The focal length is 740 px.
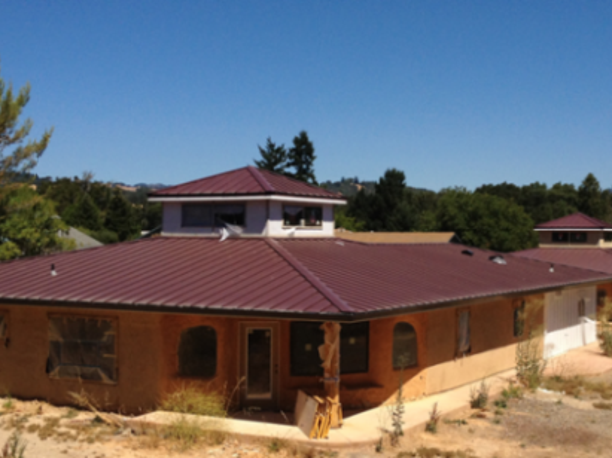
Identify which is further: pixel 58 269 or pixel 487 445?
pixel 58 269

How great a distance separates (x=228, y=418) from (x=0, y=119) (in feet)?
68.0

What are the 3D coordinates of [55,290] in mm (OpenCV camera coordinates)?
(-5225, 1292, 15590)

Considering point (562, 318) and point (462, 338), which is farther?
point (562, 318)

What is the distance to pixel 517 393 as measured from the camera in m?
16.7

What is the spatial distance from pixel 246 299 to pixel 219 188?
7223mm

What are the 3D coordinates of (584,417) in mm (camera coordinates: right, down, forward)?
(5691, 3850, 14970)

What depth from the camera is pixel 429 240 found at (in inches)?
1956

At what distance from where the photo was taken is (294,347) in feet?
49.2

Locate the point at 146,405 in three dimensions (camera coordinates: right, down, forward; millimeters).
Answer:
(-3128, 3469, 14615)

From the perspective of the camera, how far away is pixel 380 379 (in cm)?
1532

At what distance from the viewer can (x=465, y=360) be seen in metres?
17.7

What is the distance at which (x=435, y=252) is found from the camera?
24.8 meters

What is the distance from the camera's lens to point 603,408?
15.9 metres

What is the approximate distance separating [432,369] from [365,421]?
10.0 feet

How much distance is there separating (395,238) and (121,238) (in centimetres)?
3441

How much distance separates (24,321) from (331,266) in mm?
6742

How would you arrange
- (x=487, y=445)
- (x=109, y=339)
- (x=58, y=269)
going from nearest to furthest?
1. (x=487, y=445)
2. (x=109, y=339)
3. (x=58, y=269)

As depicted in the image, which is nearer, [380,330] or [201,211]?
[380,330]

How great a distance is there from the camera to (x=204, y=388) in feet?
47.8

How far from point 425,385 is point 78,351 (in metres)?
7.38

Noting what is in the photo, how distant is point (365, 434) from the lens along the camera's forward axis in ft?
42.4

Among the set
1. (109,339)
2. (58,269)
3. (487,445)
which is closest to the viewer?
(487,445)
